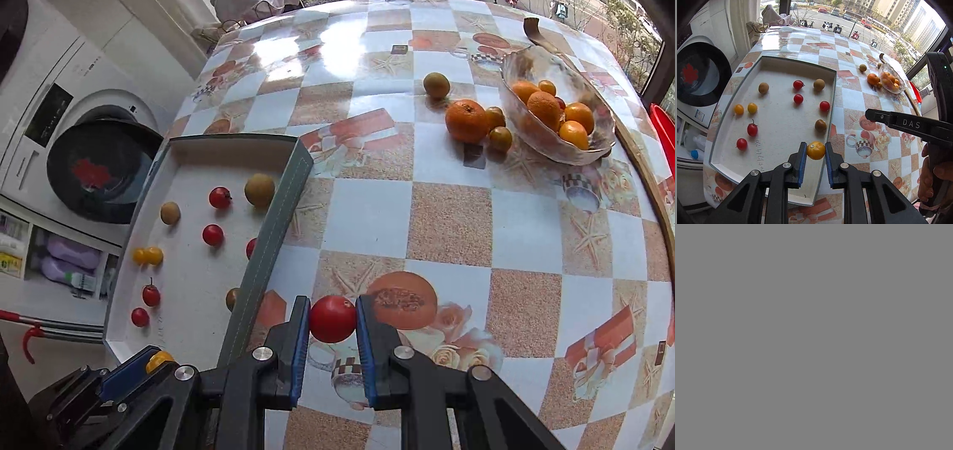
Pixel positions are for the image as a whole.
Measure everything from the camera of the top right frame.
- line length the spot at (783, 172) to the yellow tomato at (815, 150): 5.0 centimeters
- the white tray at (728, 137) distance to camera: 16.5 centimeters
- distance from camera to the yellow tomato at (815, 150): 11.1 centimeters
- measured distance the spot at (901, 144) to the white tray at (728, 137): 45.3 centimeters
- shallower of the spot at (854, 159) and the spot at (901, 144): the spot at (854, 159)
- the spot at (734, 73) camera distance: 23.3 centimeters
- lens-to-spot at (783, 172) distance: 6.8 centimeters
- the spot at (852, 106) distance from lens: 25.3 centimeters
